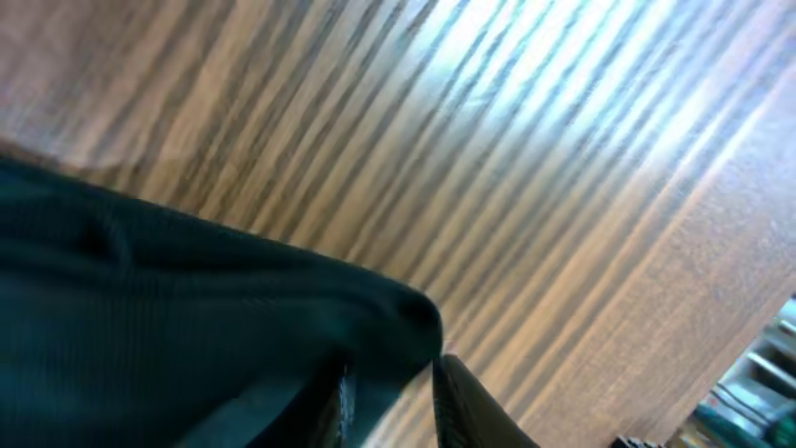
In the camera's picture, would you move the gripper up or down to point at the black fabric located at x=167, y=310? up
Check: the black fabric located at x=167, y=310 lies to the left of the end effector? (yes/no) Yes.
